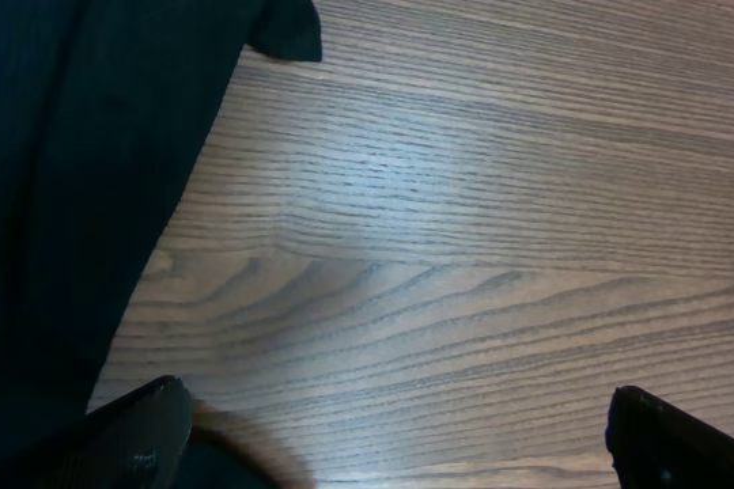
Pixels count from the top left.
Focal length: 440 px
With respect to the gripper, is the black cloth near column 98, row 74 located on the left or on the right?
left
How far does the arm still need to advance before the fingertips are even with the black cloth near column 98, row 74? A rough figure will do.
approx. 12 centimetres
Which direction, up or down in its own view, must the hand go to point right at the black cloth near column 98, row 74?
up
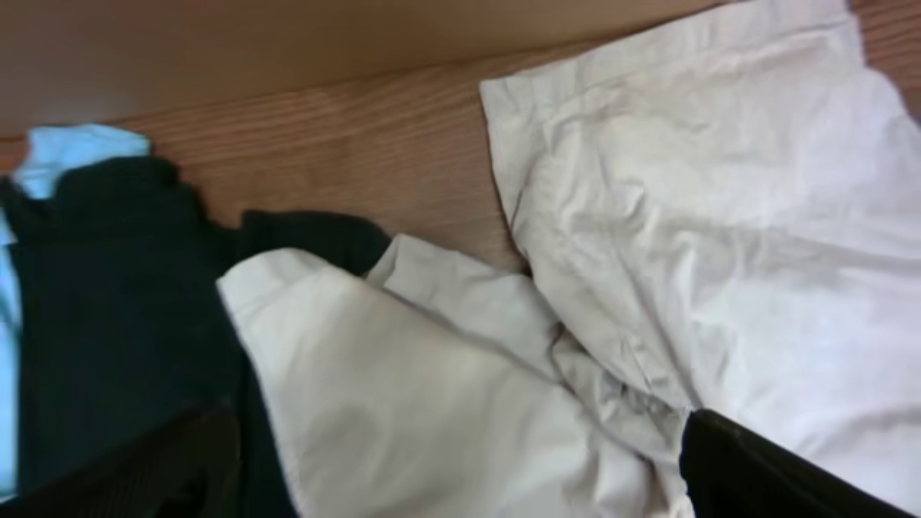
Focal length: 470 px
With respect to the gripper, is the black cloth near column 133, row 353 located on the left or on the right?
left
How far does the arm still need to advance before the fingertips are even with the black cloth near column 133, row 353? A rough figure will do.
approx. 18 centimetres
